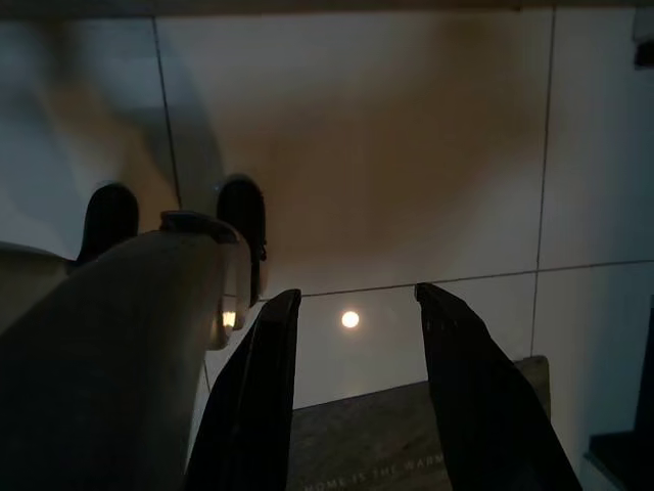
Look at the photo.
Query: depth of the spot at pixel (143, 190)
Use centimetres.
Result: Roughly 56.9 centimetres
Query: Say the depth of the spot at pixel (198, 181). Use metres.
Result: Roughly 0.576 metres
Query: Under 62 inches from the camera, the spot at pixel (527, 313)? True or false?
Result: True
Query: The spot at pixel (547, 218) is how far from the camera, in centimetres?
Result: Roughly 68.6 centimetres
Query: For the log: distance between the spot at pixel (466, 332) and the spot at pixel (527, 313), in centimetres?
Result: Roughly 72.7 centimetres
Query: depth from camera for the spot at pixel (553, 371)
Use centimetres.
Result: Roughly 76.1 centimetres
